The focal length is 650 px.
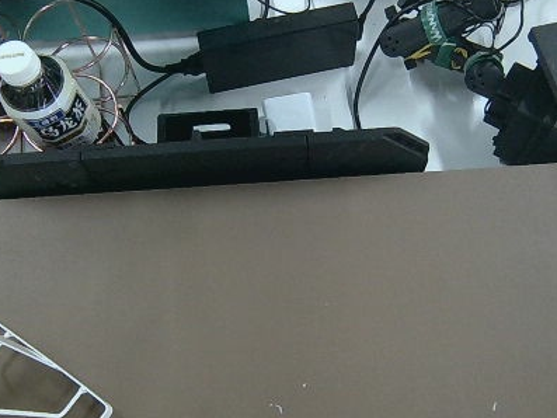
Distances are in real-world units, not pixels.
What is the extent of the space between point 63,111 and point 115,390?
0.736 feet

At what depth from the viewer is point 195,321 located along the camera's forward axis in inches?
20.62

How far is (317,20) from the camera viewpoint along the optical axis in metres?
0.673

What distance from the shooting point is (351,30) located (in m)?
0.688

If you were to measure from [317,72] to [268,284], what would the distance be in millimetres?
296

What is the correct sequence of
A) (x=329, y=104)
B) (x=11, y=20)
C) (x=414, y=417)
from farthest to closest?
1. (x=329, y=104)
2. (x=11, y=20)
3. (x=414, y=417)

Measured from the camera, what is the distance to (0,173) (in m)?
0.548

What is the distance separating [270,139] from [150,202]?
0.120m

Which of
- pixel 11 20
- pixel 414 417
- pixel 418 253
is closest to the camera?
pixel 414 417

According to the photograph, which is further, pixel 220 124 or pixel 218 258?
pixel 220 124

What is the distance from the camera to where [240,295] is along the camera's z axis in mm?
531

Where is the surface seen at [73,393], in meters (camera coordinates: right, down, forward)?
(-0.159, 0.143, 0.505)

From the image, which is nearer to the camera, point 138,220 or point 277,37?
point 138,220

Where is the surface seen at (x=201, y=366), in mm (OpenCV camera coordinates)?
(-61, 124, 509)

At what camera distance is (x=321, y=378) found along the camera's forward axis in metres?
0.502

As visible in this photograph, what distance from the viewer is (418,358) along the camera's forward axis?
505 mm

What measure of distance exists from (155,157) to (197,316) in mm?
133

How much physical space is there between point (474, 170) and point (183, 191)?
25.4cm

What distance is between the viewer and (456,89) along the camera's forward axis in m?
0.717

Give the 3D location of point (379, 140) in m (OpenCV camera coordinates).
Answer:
(0.082, -0.055, 0.534)

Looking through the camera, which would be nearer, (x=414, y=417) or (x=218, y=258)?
(x=414, y=417)

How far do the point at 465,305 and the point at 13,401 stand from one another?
364 mm

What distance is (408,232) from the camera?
21.54 inches
